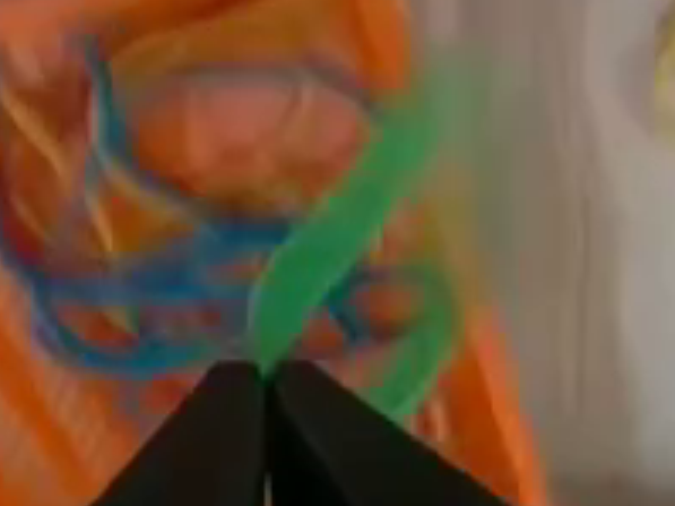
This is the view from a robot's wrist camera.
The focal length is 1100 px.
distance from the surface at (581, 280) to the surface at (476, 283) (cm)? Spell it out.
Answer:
two centimetres
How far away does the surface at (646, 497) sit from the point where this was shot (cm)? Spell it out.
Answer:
twenty-nine centimetres
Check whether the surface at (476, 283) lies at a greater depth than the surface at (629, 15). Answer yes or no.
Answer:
yes
